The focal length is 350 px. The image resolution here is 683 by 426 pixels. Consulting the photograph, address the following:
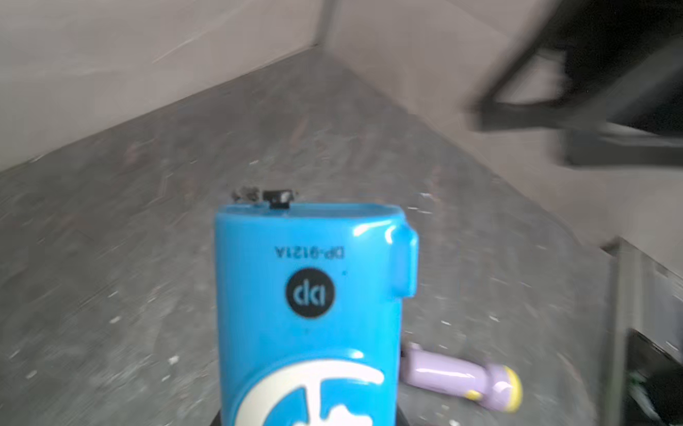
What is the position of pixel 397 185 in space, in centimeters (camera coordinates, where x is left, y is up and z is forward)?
(-8.9, 4.2, 58.7)

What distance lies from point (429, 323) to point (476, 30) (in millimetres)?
522

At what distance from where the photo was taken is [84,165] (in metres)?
0.40

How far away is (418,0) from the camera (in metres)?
0.70

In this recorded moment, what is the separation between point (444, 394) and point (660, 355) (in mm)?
359

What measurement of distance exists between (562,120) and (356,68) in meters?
0.75

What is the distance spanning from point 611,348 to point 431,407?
1.046 ft

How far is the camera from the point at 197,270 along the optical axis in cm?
37.5

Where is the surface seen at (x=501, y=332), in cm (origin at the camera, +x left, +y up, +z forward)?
(-20.8, -15.0, 47.6)

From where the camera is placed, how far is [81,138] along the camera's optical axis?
42.4 centimetres

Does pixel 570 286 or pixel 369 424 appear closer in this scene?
pixel 369 424

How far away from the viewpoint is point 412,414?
14.53 inches

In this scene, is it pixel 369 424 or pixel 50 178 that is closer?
pixel 369 424

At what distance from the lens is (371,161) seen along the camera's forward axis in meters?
0.60

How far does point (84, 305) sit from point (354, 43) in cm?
71.0

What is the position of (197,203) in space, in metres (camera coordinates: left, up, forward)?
(0.186, 0.011, 0.427)

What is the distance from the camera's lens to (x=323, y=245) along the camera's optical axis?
0.190 feet

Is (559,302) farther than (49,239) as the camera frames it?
Yes

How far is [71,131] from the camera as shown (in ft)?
1.36

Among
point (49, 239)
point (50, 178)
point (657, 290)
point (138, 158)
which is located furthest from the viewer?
point (657, 290)

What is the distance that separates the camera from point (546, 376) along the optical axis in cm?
45.9

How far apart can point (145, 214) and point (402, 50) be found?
0.60 metres

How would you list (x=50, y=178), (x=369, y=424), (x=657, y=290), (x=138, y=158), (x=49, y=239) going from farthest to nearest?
(x=657, y=290), (x=138, y=158), (x=50, y=178), (x=49, y=239), (x=369, y=424)
